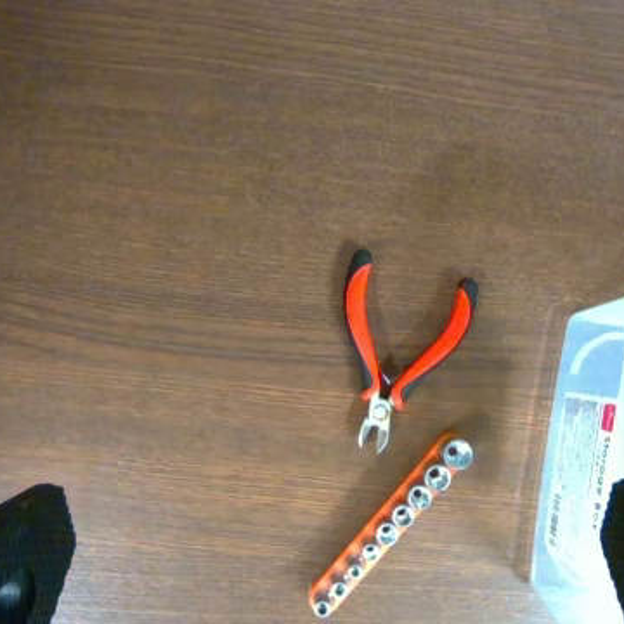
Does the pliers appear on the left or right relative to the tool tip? right
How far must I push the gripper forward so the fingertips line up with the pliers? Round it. 19 cm
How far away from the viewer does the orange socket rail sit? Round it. 31 cm
